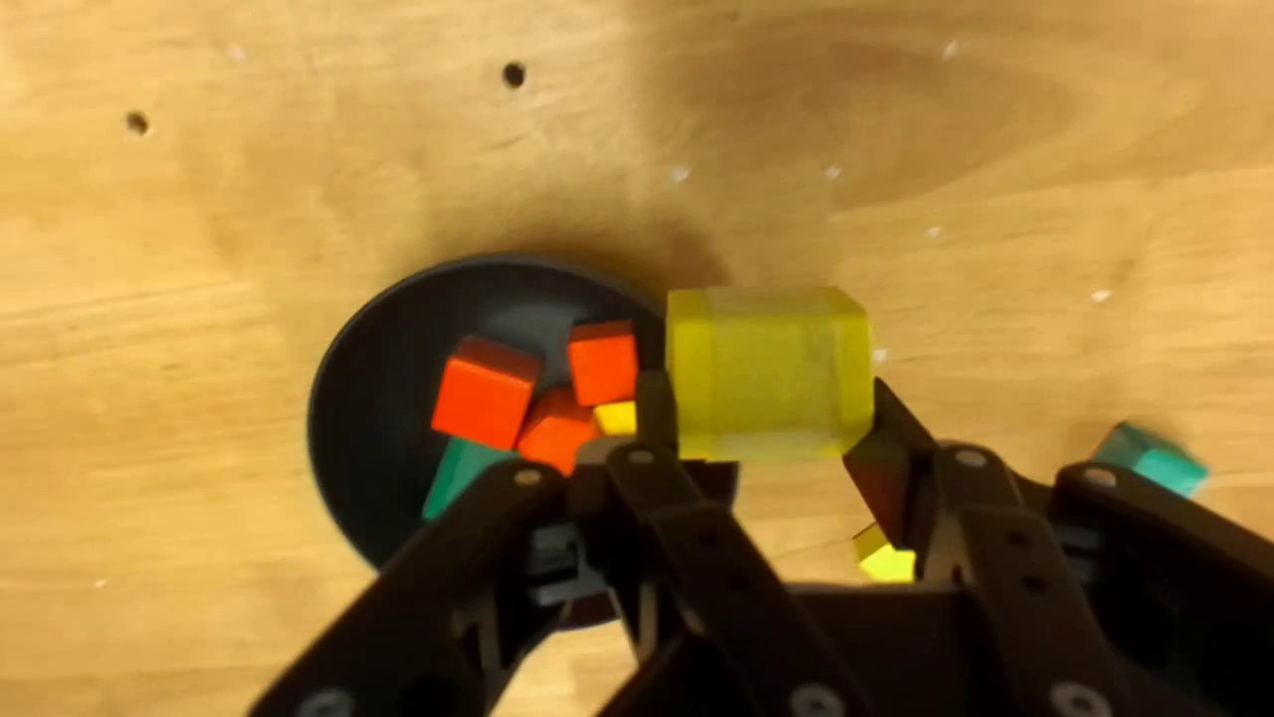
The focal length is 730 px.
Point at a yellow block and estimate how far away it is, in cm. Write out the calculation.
Position in the image: (767, 345)
Edges: (670, 375), (872, 372)
Size in pixels = sqrt((872 - 670)^2 + (375 - 372)^2) = 202 px
Real size: about 4.2 cm
Distance = focal length * real size / size in pixels = 730 * 4.2 / 202 = 15.2 cm
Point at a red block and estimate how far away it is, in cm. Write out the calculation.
Position in the image: (493, 371)
Edges: (468, 439), (501, 345)
Size in pixels = sqrt((501 - 468)^2 + (439 - 345)^2) = 100 px
Real size: about 4.4 cm
Distance = focal length * real size / size in pixels = 730 * 4.4 / 100 = 32.1 cm
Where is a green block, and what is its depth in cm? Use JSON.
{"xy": [1135, 449], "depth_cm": 33.0}
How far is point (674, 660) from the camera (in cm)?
8.4
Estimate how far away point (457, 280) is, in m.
0.299
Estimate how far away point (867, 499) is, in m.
0.156
